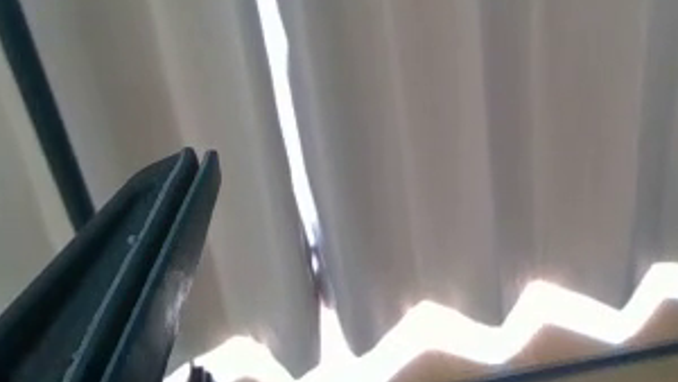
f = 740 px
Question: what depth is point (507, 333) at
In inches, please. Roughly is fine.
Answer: Its depth is about 39 in.

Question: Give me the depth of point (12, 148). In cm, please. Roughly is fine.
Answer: Looks like 85 cm.

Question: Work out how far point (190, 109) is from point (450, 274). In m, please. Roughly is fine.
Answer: ~0.40 m

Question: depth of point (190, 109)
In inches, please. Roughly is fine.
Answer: Approximately 33 in.

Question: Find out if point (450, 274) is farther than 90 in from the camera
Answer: no

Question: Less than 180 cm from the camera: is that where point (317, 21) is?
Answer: yes

